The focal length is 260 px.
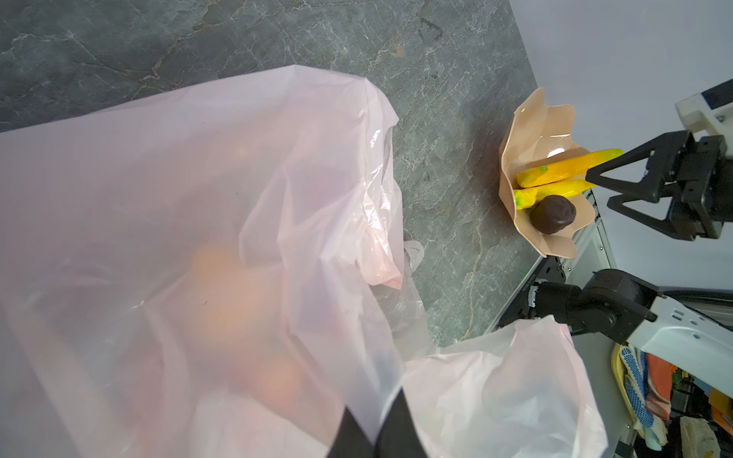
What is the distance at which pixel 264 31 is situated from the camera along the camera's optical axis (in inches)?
10.47

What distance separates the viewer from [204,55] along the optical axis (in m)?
0.240

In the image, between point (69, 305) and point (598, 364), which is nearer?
point (69, 305)

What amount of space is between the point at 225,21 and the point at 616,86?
634 mm

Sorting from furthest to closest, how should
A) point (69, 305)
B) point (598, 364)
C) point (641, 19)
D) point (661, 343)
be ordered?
point (598, 364) > point (641, 19) > point (661, 343) > point (69, 305)

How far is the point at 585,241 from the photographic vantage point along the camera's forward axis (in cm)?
57.5

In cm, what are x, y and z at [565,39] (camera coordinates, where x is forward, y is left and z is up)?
(47.6, -35.9, 32.0)

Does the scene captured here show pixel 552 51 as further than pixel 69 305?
Yes

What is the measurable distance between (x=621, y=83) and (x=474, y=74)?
289mm

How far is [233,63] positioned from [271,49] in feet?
0.139

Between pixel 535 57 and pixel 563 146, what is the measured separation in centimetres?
18.6

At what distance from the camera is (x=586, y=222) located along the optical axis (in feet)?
1.463

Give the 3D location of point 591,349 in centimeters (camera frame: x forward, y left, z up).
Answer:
(56.0, -48.0, -25.4)

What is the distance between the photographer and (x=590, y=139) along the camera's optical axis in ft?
1.781

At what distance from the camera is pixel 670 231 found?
30.2cm

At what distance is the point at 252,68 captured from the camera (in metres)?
0.258

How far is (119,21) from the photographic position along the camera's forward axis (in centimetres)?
21.2

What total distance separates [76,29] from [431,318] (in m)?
0.436

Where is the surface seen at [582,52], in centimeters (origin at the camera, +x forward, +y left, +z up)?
(47.1, -38.7, 29.6)

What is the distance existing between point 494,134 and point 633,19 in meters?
0.275

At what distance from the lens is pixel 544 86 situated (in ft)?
1.740

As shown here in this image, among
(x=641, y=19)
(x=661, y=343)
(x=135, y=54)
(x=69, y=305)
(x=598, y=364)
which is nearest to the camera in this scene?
(x=69, y=305)
